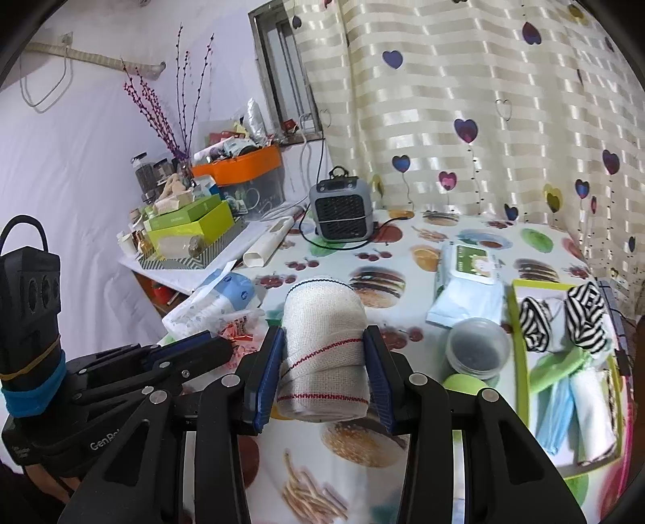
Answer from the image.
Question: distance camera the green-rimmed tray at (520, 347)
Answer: approximately 20.9 cm

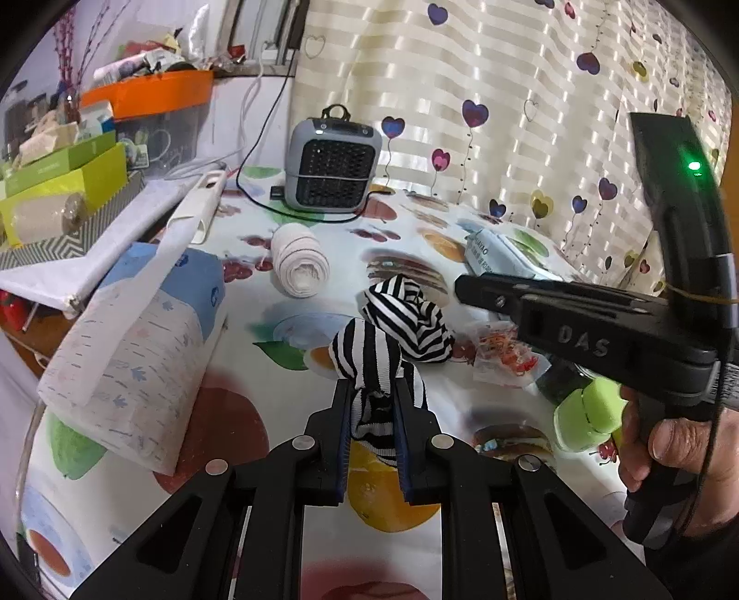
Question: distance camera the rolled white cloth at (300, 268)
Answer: approximately 22.4 cm

